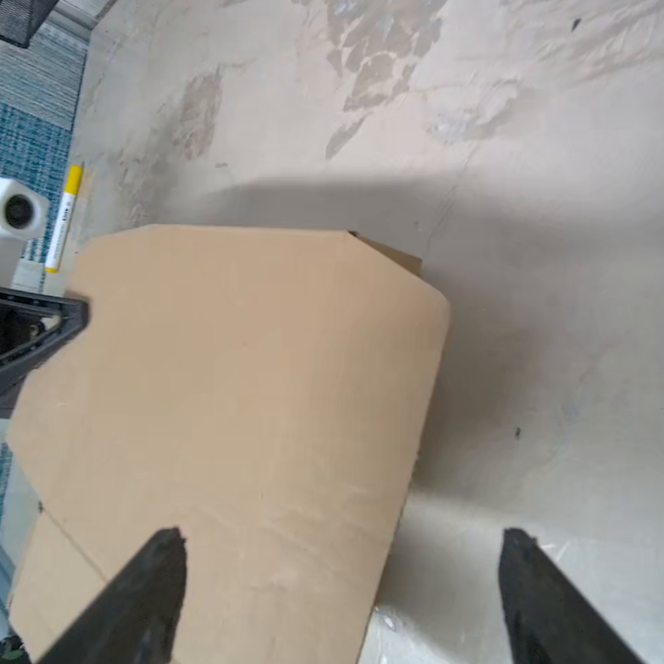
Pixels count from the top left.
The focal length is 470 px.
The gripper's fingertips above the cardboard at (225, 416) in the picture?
no
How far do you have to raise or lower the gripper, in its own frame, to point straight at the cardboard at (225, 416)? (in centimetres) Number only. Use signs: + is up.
-3.1
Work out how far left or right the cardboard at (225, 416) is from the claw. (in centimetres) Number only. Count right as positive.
-4.2
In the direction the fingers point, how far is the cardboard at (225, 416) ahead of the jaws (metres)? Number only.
0.078
